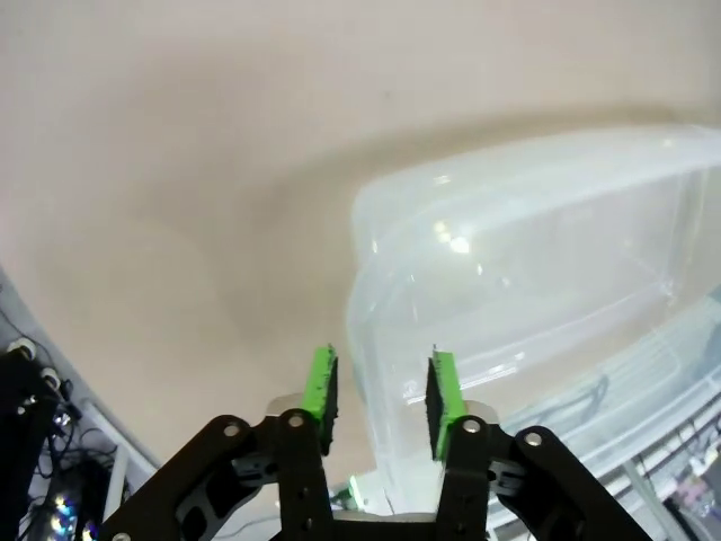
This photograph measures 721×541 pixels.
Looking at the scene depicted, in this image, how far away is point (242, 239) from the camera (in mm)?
199

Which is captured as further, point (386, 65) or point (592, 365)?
point (592, 365)

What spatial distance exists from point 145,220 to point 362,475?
266 mm

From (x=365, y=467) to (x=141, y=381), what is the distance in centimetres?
19.1

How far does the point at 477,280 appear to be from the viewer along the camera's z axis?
244mm

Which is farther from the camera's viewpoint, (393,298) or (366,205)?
(393,298)

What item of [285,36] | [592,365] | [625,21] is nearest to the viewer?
[285,36]

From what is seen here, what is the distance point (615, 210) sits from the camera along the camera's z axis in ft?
0.798

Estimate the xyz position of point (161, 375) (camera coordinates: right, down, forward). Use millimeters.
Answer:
(-123, 62, 228)

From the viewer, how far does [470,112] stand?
0.628 feet

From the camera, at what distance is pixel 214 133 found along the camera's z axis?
17.0 centimetres

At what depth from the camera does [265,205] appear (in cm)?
19.3

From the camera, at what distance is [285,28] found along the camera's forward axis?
6.06 inches

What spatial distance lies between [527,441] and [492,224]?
0.153 metres

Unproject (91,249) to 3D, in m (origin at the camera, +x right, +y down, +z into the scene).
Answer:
(-0.140, -0.014, 0.180)

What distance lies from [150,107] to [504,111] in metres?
0.175

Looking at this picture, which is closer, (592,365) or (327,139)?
(327,139)

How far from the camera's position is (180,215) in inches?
7.29

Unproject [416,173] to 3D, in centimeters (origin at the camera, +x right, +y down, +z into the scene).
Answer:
(2.8, -5.3, 20.2)

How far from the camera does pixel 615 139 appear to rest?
21.6cm

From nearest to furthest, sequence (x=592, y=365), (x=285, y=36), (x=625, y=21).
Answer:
(x=285, y=36)
(x=625, y=21)
(x=592, y=365)

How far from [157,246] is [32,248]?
77mm

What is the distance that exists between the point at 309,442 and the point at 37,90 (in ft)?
0.637
